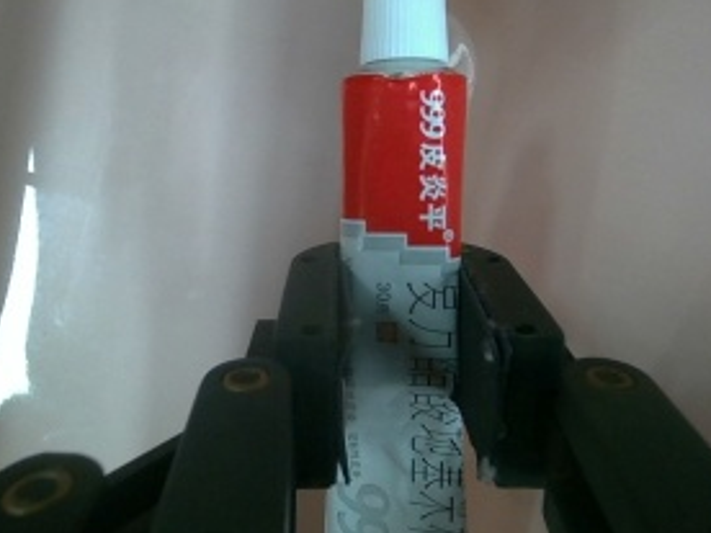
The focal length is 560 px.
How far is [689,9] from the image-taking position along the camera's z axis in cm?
10.6

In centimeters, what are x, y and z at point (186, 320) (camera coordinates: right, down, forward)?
(-4.9, 1.6, 16.0)

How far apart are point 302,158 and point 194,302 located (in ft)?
0.174

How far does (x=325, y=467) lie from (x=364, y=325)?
27mm

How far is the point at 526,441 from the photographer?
0.256 feet

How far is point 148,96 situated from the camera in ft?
0.493

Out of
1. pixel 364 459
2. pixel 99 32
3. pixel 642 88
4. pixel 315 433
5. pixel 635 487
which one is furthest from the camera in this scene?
pixel 99 32

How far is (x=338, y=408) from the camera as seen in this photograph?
78 mm

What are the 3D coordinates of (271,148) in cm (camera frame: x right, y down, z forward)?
(-2.5, -3.5, 16.2)

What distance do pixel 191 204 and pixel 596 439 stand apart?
125mm

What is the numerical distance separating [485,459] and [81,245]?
0.395 ft

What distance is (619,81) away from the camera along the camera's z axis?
12.4 cm

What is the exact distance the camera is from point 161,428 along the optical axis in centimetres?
16.1

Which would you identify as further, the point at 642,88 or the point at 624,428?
the point at 642,88

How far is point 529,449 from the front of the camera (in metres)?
0.078

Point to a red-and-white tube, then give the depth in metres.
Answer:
[398, 178], 0.094 metres

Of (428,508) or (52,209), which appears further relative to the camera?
(52,209)

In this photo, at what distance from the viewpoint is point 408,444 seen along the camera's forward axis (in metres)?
0.096
